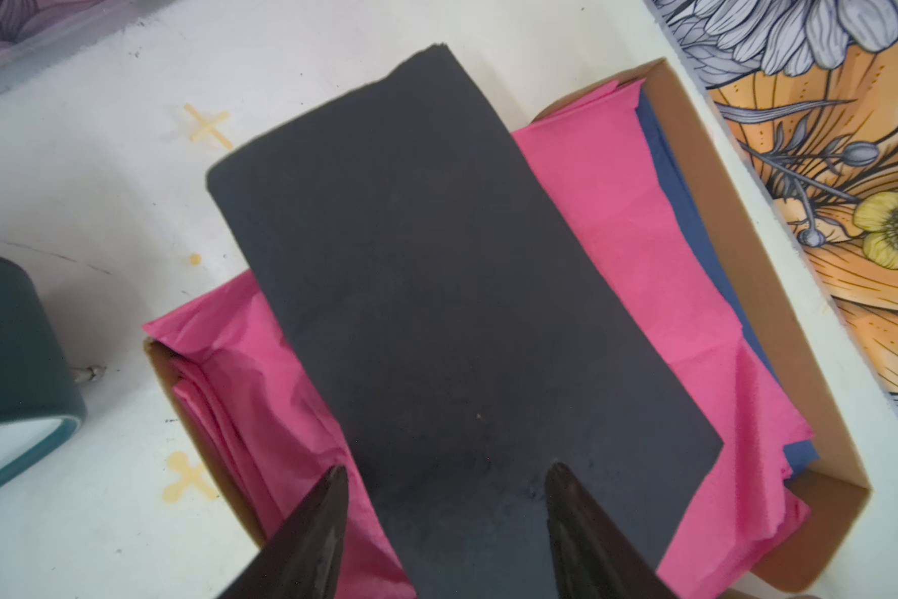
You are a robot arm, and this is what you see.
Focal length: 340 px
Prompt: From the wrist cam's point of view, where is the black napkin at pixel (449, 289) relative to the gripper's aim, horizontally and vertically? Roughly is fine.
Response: Right by 0.00 metres; up by 0.03 metres.

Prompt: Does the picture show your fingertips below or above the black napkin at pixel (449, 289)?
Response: Below.

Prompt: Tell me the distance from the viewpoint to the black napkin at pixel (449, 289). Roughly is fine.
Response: About 0.12 metres.

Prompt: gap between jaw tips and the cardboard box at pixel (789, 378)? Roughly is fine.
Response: About 0.17 metres.

